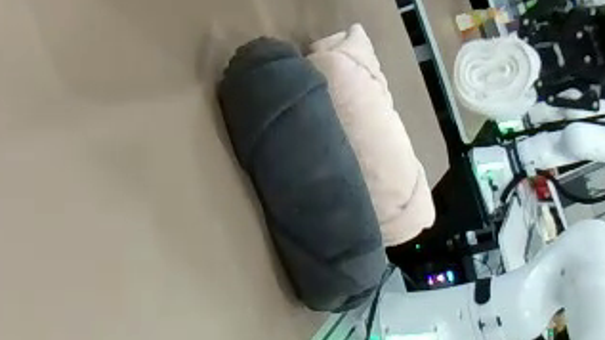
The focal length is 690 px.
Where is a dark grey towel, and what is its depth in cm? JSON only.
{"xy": [289, 138], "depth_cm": 48.5}
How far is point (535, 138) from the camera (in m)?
1.971
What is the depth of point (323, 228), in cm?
49.8
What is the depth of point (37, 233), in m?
0.325
